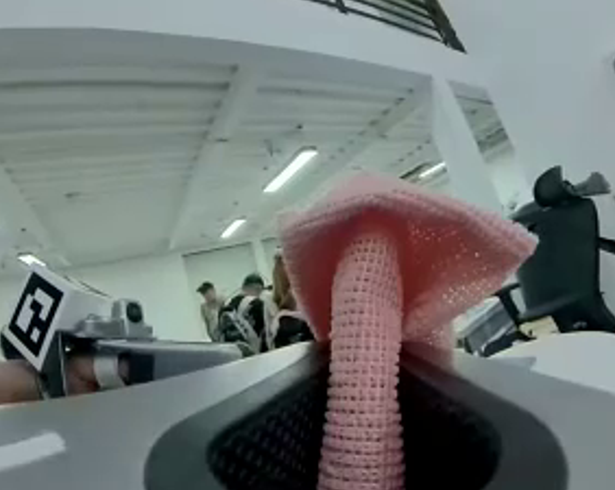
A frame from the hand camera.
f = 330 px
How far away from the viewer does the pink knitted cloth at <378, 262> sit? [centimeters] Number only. 9.3
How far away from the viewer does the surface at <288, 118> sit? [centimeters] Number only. 320.7
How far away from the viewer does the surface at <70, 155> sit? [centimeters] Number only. 270.3
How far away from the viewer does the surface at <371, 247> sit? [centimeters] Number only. 9.4
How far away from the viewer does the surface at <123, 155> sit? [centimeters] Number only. 302.4
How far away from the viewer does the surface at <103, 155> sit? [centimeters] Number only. 289.5
